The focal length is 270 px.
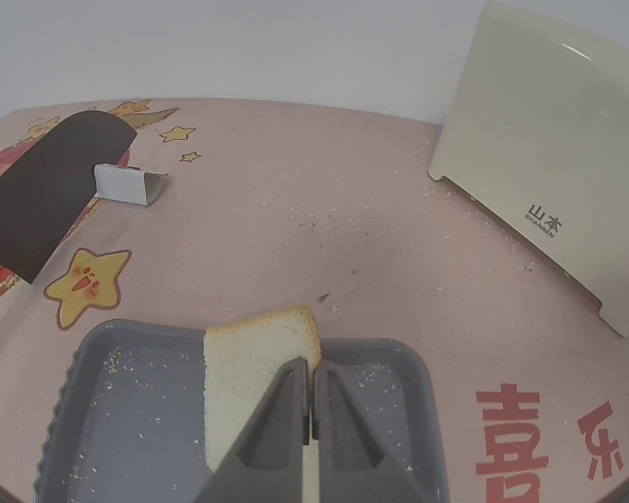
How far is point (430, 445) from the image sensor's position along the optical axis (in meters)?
0.093

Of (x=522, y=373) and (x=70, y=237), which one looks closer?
(x=522, y=373)

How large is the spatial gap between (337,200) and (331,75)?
234mm

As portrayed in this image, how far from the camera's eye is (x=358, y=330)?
0.137 m

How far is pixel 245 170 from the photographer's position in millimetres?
230

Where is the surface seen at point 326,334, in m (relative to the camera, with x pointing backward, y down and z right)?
(-0.134, 0.042, 0.006)

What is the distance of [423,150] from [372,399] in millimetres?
271

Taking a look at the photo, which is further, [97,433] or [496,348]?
[496,348]

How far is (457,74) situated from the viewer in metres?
0.295

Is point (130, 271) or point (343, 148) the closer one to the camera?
point (130, 271)

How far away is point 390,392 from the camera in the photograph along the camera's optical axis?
4.43 inches

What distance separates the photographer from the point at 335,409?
2.79 inches

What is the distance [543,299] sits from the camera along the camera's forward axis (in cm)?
15.4

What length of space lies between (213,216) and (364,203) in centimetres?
11.5

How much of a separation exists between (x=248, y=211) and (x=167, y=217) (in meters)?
0.061

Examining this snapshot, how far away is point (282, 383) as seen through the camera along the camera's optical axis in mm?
80

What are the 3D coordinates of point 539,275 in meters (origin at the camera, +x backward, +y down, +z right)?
(-0.168, 0.021, 0.166)

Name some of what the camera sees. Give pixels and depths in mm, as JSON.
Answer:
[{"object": "bread slice", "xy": [250, 367], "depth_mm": 93}, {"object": "grey plate", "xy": [117, 440], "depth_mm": 84}]
